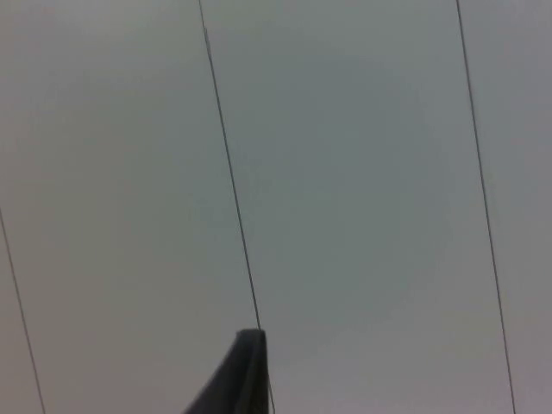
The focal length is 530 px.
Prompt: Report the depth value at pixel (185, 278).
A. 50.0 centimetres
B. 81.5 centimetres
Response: B

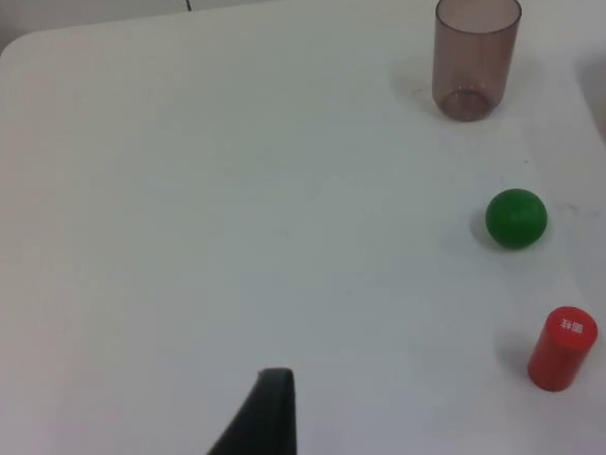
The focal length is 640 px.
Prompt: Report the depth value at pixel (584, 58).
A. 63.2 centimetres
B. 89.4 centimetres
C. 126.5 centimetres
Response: A

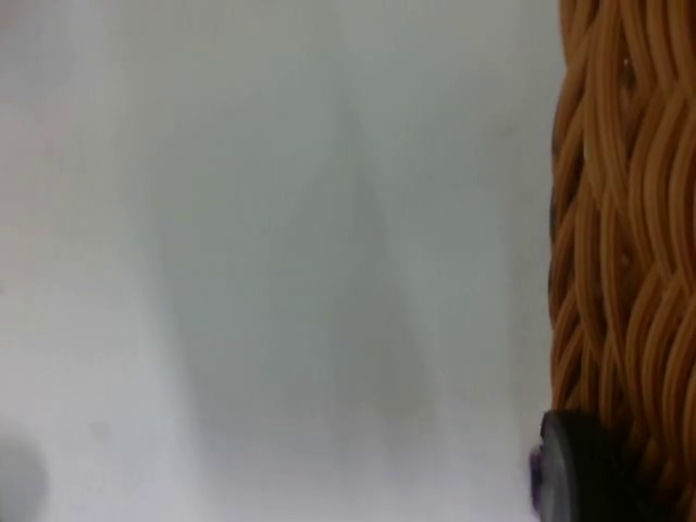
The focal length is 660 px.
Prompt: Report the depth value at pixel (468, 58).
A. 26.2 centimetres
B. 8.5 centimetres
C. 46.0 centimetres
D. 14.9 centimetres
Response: A

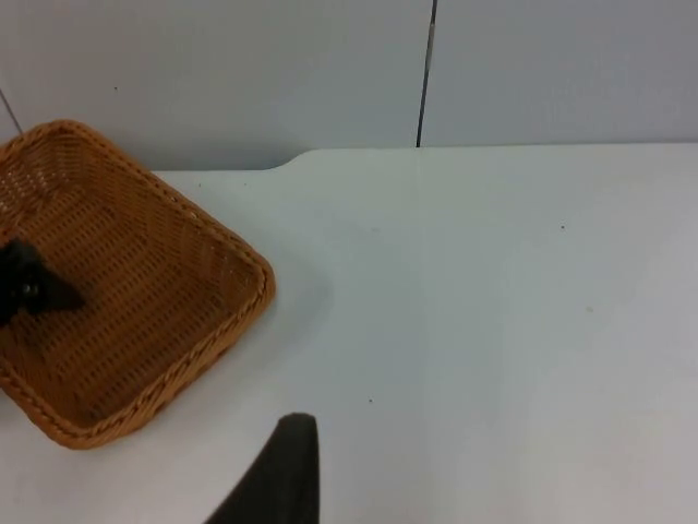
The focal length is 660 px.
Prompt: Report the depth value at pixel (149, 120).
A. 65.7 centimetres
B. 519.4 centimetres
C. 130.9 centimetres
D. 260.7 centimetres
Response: A

